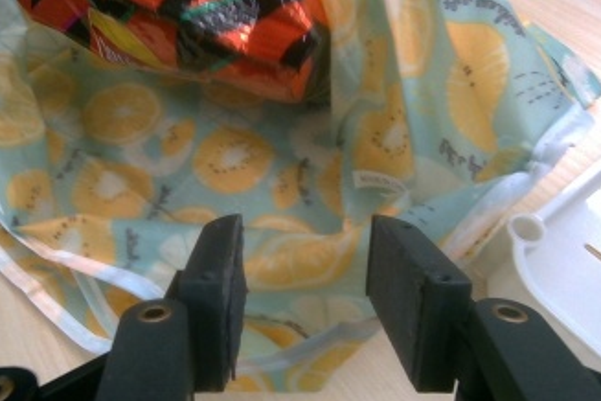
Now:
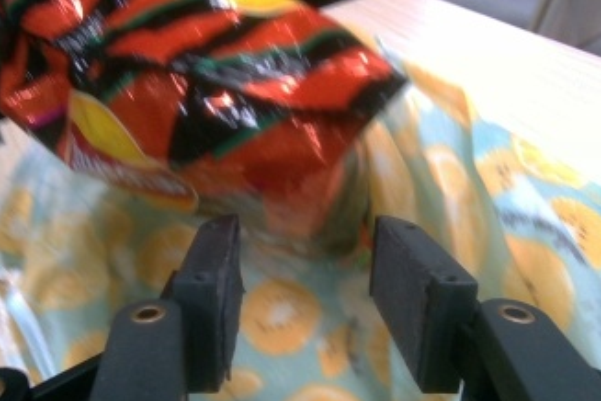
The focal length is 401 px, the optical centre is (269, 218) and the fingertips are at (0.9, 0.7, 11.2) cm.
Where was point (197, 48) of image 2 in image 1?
out of view
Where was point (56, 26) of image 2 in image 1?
out of view
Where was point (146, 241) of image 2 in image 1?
[91, 100]
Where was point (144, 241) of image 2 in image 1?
[89, 101]
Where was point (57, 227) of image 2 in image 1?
out of view
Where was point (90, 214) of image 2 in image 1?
[12, 54]
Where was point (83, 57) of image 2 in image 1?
out of view
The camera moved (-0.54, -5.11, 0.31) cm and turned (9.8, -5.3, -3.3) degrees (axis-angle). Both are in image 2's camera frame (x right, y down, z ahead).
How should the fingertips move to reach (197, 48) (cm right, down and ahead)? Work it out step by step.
In image 1: out of view, so can't triangulate
Depth ≈ 9.7 cm
Right of the camera = (x - centre x) * depth / focal length = (197 - 269) * 9.7 / 401 = -1.7 cm
Down from the camera = (y - centre y) * depth / focal length = (48 - 218) * 9.7 / 401 = -4.1 cm
From the fingertips = (right, down, depth) - fingertips = (-1.7, -4.1, 9.7) - (0.9, 0.7, 11.2) = (-2.6, -4.8, -1.5) cm
If I closed now, would that point be between the fingertips? no
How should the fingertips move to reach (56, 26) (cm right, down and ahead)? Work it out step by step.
In image 1: out of view, so can't triangulate
Depth ≈ 10.8 cm
Right of the camera = (x - centre x) * depth / focal length = (56 - 269) * 10.8 / 401 = -5.7 cm
Down from the camera = (y - centre y) * depth / focal length = (26 - 218) * 10.8 / 401 = -5.2 cm
From the fingertips = (right, down, depth) - fingertips = (-5.7, -5.2, 10.8) - (0.9, 0.7, 11.2) = (-6.6, -5.9, -0.4) cm
If I closed now, would that point be between the fingertips? no
